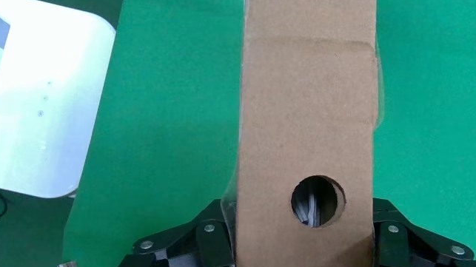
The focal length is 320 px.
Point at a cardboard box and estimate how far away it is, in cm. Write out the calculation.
Location: (292, 262)
Edge pixels: (238, 161), (372, 166)
Apparent size = √((372 − 238)² + (166 − 161)²) = 134 px
Actual size ≈ 4.9 cm
Depth = focal length × actual size / apparent size = 320 × 4.9 / 134 = 11.7 cm
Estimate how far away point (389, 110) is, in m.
0.36
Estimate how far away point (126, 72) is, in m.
0.37
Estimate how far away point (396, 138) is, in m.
0.36
